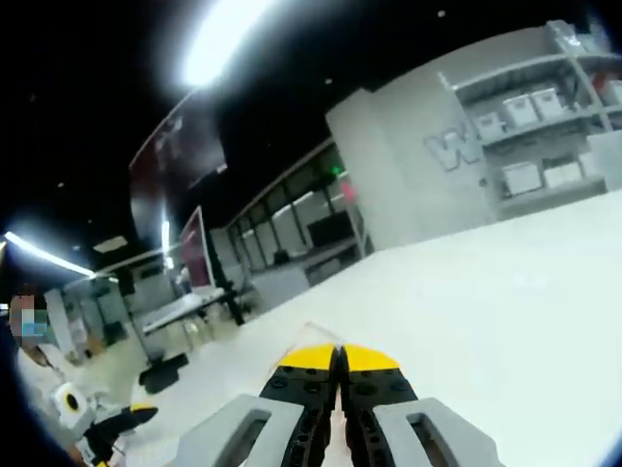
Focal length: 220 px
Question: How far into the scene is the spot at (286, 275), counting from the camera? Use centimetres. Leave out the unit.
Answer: 239

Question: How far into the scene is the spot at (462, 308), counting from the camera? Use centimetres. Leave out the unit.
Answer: 27

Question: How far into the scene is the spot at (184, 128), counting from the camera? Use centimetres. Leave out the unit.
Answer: 56

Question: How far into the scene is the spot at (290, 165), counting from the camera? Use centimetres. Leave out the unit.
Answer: 422

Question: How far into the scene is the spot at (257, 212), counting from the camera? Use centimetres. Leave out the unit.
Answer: 521

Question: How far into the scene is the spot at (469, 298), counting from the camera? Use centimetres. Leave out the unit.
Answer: 29

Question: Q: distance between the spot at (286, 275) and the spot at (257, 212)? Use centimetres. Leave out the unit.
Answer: 315

